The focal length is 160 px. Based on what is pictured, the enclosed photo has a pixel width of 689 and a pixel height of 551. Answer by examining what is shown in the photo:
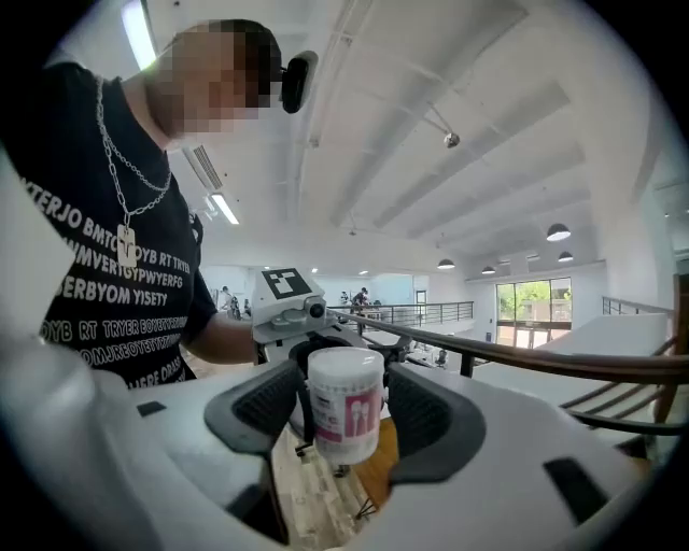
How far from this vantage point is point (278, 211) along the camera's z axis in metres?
3.881

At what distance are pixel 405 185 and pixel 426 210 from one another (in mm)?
1221

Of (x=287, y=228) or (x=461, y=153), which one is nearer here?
(x=461, y=153)

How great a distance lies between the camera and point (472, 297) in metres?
5.026

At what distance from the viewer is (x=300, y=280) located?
200 mm

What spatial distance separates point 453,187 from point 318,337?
438.0cm

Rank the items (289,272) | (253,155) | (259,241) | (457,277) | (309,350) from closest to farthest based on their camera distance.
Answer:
(309,350) < (289,272) < (253,155) < (259,241) < (457,277)

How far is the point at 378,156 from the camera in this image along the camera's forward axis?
93.18 inches

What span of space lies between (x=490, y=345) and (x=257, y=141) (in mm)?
3357

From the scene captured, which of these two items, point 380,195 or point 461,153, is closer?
point 461,153

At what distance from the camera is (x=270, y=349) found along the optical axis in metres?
0.146

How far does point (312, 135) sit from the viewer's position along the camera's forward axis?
1744 mm

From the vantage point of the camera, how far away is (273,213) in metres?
3.946

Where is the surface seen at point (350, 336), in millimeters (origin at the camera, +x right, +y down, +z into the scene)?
(8, 65, 186)

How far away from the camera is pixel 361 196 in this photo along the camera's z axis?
3412 millimetres

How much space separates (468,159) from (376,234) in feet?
11.224

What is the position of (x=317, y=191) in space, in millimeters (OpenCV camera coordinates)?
(-590, -1998, 3303)
